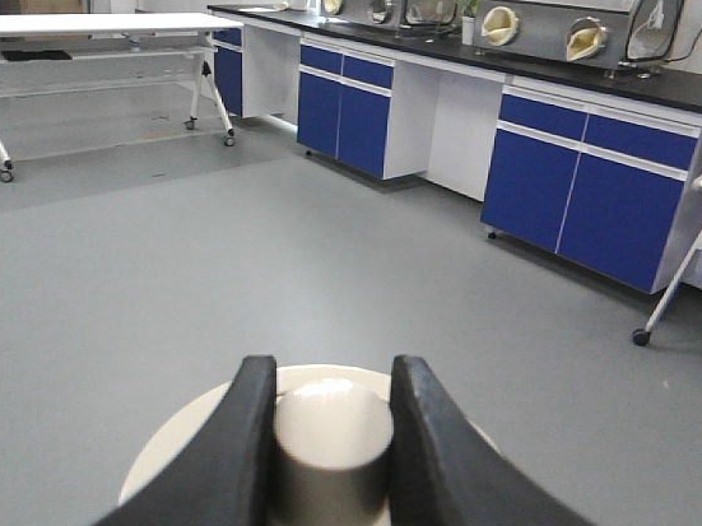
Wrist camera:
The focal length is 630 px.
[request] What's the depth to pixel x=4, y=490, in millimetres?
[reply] around 1404 millimetres
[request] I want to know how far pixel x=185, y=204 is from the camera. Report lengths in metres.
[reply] around 2.977 metres
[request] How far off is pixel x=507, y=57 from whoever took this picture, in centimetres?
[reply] around 265.9 centimetres
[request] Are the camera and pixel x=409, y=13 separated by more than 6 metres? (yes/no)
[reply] no
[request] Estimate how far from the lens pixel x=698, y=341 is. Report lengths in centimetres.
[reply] around 217.3 centimetres
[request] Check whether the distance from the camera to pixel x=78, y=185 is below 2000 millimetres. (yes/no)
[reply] no
